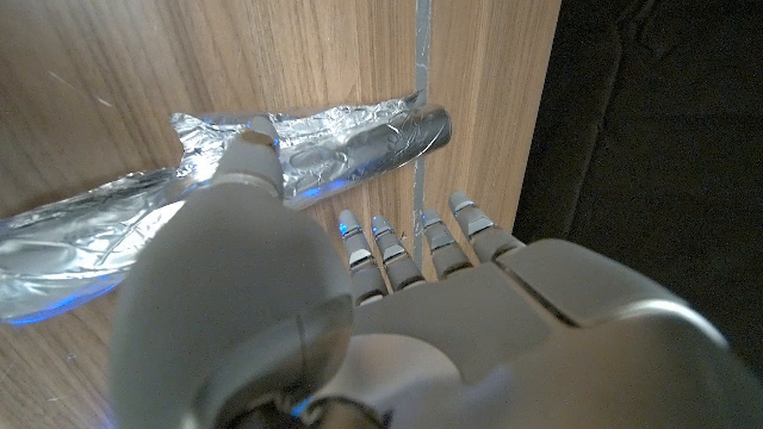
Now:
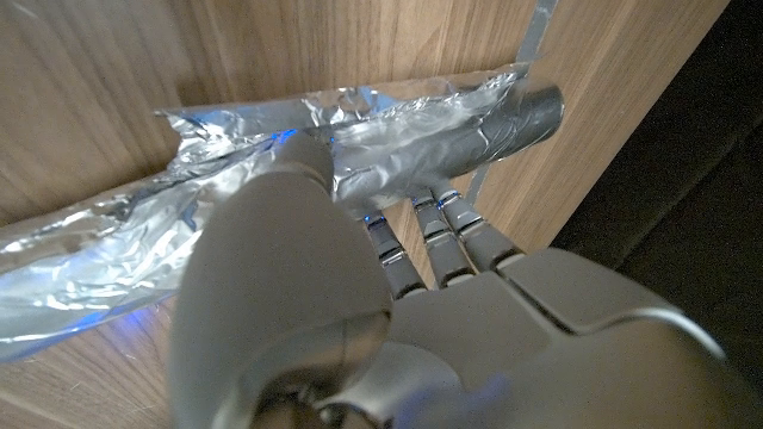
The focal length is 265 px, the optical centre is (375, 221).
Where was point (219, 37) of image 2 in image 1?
[205, 69]
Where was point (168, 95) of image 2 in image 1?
[168, 107]
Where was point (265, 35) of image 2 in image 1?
[235, 67]
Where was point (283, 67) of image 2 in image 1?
[248, 88]
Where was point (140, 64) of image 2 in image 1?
[151, 86]
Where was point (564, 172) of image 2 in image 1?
[484, 173]
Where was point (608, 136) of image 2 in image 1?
[508, 142]
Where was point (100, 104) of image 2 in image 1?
[121, 112]
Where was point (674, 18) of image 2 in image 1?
[519, 57]
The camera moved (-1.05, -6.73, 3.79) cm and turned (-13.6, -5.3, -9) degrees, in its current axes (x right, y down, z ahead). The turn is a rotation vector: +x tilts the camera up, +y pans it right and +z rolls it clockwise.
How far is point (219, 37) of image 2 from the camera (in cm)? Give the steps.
In image 1: (205, 69)
Lens distortion: small, but non-square pixels can throw off triangulation
Estimated depth ≈ 10.2 cm
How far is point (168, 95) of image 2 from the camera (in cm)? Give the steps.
In image 1: (168, 107)
Lens distortion: small, but non-square pixels can throw off triangulation
Estimated depth ≈ 10.5 cm
